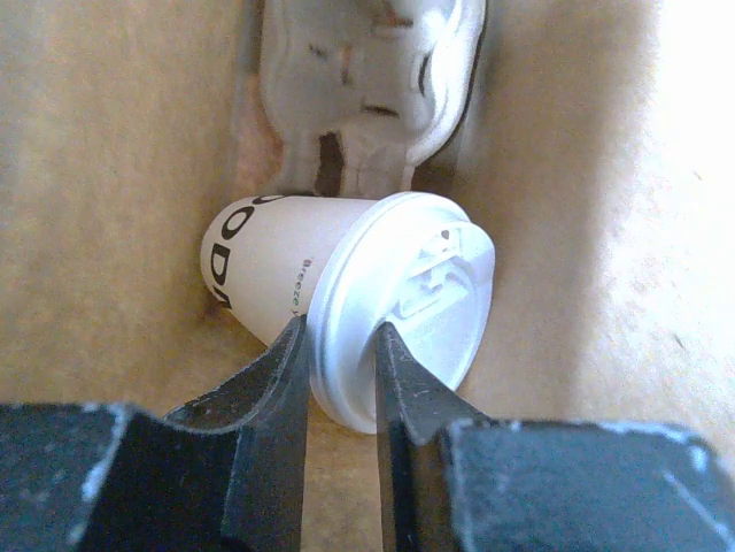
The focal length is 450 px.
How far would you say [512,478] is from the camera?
0.103 feet

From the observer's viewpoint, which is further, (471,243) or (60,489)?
(471,243)

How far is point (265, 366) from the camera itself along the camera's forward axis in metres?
0.102

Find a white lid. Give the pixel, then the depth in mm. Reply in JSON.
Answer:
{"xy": [414, 305], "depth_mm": 151}

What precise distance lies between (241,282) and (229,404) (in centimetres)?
10.6

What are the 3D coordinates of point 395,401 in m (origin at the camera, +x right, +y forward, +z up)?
(0.006, 0.084, -0.023)

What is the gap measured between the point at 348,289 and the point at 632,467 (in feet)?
0.337

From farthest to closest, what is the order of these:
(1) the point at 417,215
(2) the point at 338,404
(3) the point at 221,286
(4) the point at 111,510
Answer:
(3) the point at 221,286 > (1) the point at 417,215 > (2) the point at 338,404 > (4) the point at 111,510

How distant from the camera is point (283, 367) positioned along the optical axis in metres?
0.101

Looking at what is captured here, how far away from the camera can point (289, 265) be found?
0.157m

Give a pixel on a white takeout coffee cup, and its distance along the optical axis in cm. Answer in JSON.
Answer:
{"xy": [270, 265], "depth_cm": 16.5}

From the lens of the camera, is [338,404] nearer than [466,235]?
Yes

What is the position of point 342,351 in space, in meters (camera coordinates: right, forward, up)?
(-0.006, 0.114, -0.018)

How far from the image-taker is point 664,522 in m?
0.031

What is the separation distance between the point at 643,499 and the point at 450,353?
0.146 m

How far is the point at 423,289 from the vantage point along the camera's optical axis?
0.500 ft

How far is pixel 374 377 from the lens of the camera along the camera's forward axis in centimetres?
9.6

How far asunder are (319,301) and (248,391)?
49 mm

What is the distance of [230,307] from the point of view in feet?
0.636

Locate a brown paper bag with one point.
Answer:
(126,184)
